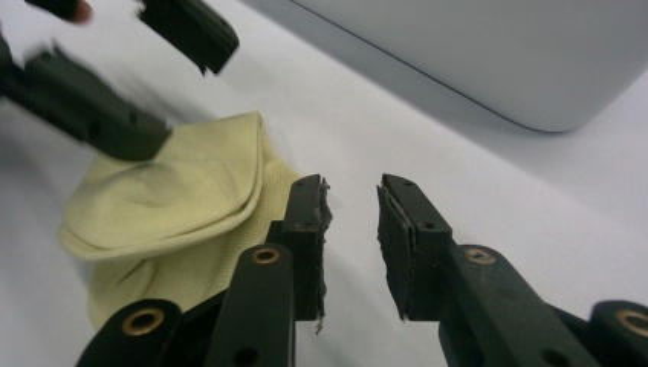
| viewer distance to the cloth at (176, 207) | 12.7cm |
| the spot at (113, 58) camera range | 22.8cm |
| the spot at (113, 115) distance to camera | 10.2cm |
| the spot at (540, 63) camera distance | 14.9cm |
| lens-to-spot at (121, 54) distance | 23.1cm |
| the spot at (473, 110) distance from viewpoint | 19.0cm |
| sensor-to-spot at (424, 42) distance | 18.8cm |
